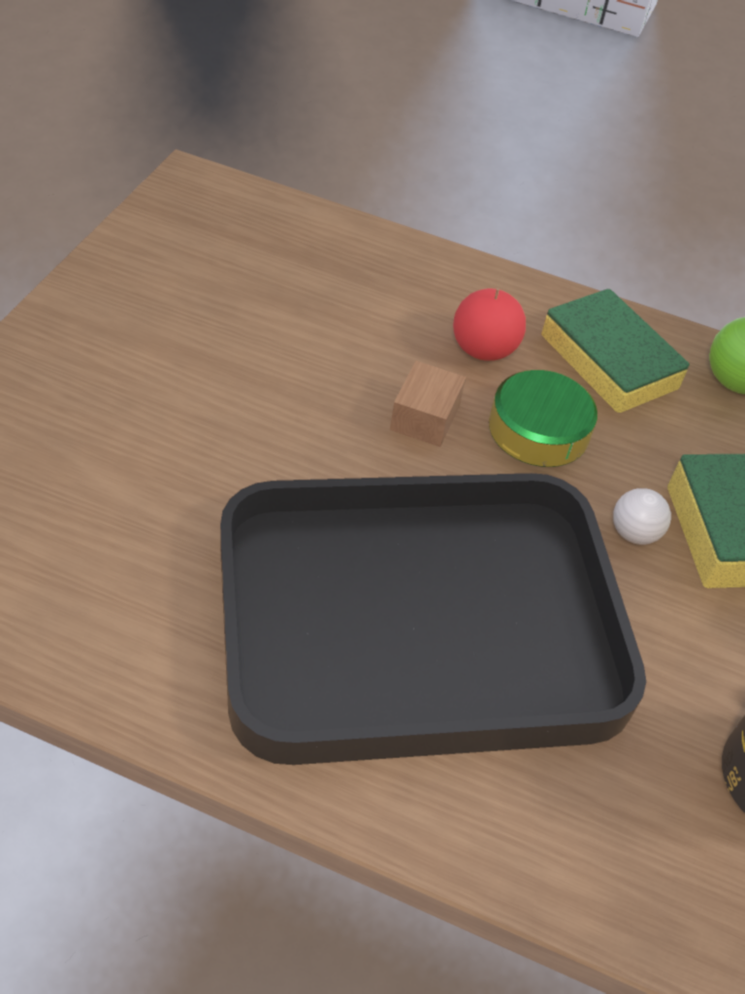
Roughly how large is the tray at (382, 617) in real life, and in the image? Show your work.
Real size ≈ 27.8 cm
Opposite edges: (224, 625), (624, 606)
Size in pixels = √((624 - 224)² + (625 - 606)²) = 400 px
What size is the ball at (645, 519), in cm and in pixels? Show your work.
Real size ≈ 4.2 cm
Opposite edges: (622, 496), (662, 536)
Size in pixels = √((662 - 622)² + (536 - 496)²) = 57 px
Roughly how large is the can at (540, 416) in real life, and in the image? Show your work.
Real size ≈ 8.4 cm
Opposite edges: (492, 401), (592, 434)
Size in pixels = √((592 - 492)² + (434 - 401)²) = 105 px
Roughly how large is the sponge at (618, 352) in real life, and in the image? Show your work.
Real size ≈ 11.8 cm
Opposite edges: (569, 302), (660, 395)
Size in pixels = √((660 - 569)² + (395 - 302)²) = 130 px
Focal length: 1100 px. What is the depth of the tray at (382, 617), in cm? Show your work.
Distance = focal length · real size / size in pixels = 1100 · 27.8 / 400 = 76.5 cm
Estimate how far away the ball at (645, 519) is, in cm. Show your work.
Distance = focal length · real size / size in pixels = 1100 · 4.2 / 57 = 81.1 cm
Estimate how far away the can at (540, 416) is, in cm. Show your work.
Distance = focal length · real size / size in pixels = 1100 · 8.4 / 105 = 88.0 cm
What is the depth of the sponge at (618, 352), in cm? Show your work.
Distance = focal length · real size / size in pixels = 1100 · 11.8 / 130 = 99.8 cm
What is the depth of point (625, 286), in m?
2.23
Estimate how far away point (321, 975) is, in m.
1.31
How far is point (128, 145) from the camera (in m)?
2.37
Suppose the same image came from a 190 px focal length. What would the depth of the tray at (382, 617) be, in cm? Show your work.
Distance = focal length · real size / size in pixels = 190 · 27.8 / 400 = 13.2 cm
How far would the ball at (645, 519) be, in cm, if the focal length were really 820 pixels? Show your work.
Distance = focal length · real size / size in pixels = 820 · 4.2 / 57 = 60.4 cm
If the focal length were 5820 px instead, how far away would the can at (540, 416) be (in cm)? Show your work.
Distance = focal length · real size / size in pixels = 5820 · 8.4 / 105 = 465.6 cm
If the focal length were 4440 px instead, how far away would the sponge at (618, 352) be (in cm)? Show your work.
Distance = focal length · real size / size in pixels = 4440 · 11.8 / 130 = 403.0 cm
